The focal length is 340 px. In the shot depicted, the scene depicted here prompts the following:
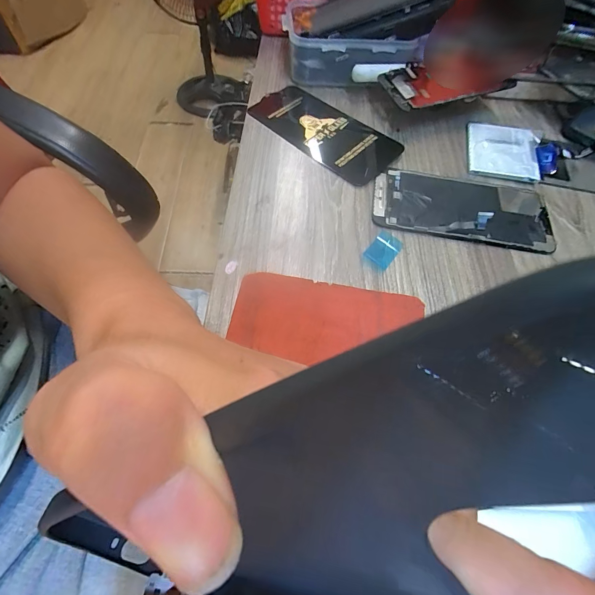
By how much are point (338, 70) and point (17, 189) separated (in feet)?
1.056

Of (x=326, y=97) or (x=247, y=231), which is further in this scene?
(x=326, y=97)

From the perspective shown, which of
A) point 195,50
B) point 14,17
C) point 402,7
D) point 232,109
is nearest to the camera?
point 402,7

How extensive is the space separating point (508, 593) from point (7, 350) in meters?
0.363

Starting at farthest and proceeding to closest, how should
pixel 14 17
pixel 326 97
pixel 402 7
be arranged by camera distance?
pixel 14 17
pixel 326 97
pixel 402 7

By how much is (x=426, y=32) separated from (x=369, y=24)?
0.058m

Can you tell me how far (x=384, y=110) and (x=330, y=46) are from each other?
0.082 m

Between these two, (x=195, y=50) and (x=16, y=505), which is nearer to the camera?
(x=16, y=505)

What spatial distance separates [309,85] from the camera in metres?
0.377

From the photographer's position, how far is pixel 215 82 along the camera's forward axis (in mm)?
1461

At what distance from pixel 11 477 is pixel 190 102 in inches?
62.51

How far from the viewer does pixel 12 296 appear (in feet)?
1.101

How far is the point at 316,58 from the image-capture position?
1.147 feet

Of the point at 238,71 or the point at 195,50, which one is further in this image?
the point at 195,50

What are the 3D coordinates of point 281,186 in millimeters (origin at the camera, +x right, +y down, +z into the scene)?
(-14, -101, 307)

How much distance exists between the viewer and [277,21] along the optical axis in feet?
1.318

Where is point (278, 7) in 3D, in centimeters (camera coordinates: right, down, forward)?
(-2.2, -33.9, 39.2)

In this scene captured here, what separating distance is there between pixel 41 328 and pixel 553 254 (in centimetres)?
47.6

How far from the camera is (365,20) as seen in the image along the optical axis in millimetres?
322

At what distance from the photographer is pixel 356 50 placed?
34.2 centimetres

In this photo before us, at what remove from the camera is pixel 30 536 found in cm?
28.3

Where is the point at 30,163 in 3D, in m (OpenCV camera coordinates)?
(-0.219, -0.110, 0.275)

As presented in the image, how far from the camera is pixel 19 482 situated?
29.9 centimetres
